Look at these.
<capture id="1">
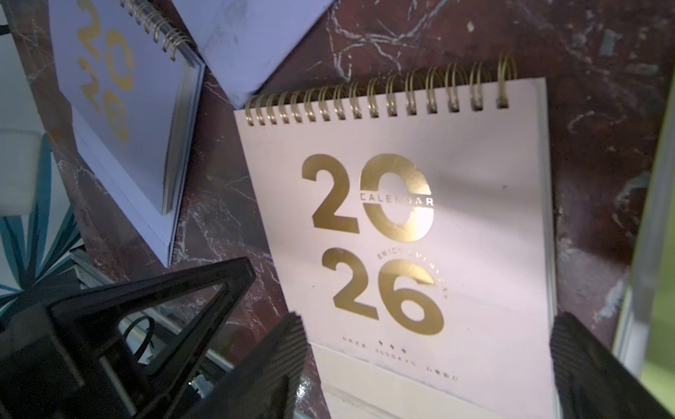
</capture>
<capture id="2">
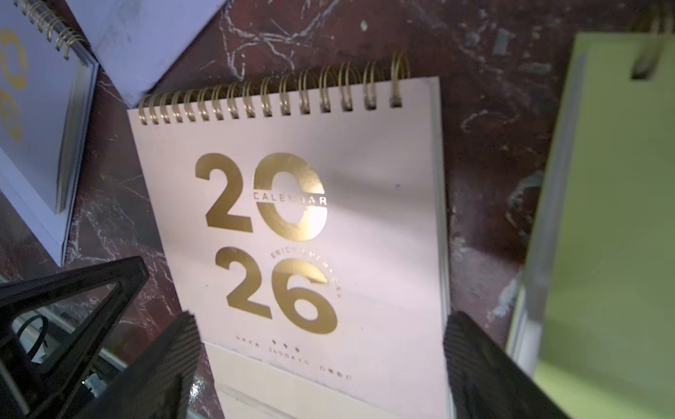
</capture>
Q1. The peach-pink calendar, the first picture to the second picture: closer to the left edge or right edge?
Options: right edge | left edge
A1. left edge

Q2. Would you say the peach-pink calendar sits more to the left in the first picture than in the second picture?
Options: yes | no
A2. no

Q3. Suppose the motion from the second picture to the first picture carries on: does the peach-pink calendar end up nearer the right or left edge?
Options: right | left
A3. right

